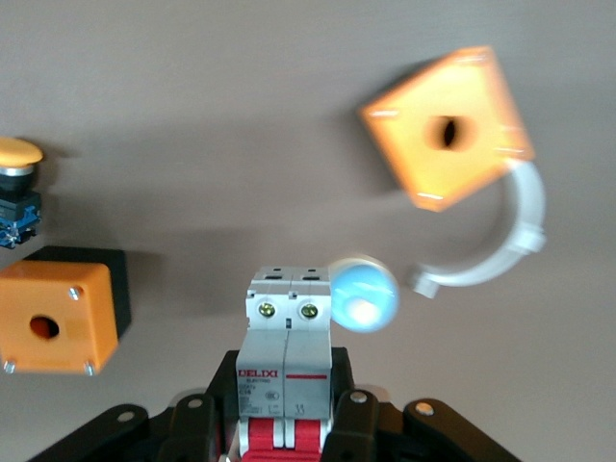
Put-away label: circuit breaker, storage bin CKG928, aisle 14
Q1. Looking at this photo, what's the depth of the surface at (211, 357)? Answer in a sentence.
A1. The z-distance from the camera to the surface at (211, 357) is 35.9 cm.

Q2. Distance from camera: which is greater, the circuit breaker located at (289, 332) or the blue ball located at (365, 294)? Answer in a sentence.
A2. Comparing the blue ball located at (365, 294) and the circuit breaker located at (289, 332), the more distant object is the blue ball.

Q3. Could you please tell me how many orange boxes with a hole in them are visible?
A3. There are two orange boxes.

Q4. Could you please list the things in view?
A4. Circuit breaker, orange boxes, push button, blue round object, curved grey piece, black gripper

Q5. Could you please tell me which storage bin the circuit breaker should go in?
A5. CKG928

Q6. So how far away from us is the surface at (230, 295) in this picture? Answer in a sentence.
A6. In camera coordinates, the surface at (230, 295) has a depth of 33.6 cm.

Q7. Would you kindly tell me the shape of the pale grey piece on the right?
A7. It is curved like an arc.

